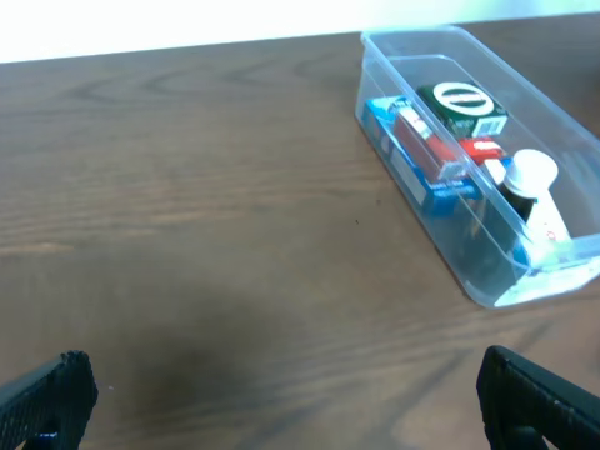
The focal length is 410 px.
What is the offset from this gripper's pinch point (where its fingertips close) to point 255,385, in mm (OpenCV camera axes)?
(-25, 80, 190)

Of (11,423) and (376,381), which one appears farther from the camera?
(376,381)

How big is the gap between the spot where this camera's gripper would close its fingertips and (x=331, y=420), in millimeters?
208

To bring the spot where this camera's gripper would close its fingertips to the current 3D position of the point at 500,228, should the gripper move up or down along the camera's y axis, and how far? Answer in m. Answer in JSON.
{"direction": "up", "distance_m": 0.032}

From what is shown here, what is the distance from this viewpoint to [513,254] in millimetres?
296

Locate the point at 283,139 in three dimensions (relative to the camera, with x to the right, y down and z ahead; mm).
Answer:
(-20, -100, 473)

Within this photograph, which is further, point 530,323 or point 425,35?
point 425,35

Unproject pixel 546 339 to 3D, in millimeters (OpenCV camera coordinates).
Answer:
(198, 92, 335)

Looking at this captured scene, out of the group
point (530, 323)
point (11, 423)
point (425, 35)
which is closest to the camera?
point (11, 423)

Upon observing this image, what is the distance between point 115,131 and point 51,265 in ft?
0.615

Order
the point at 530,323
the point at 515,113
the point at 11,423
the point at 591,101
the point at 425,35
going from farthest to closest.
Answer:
the point at 591,101 → the point at 425,35 → the point at 515,113 → the point at 530,323 → the point at 11,423

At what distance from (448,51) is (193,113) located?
31.4 centimetres

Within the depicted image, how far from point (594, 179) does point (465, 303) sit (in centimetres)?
15.1

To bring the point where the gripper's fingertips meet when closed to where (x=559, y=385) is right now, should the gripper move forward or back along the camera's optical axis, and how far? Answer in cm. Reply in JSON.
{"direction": "back", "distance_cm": 2.0}

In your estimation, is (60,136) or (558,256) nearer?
(558,256)

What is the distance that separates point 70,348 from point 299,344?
16.9cm

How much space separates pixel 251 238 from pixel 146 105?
0.809ft

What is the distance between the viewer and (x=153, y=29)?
0.561 m

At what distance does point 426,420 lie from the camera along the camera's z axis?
282 millimetres

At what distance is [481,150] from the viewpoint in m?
0.388

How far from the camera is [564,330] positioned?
34.2cm

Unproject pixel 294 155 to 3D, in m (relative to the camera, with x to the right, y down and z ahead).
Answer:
(-0.007, -0.078, 0.456)

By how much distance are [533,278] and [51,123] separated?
50.9 centimetres

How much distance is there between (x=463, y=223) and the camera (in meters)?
0.345

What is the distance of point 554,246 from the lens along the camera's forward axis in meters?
0.276

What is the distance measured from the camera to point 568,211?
1.251 ft

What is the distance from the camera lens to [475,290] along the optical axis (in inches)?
13.55
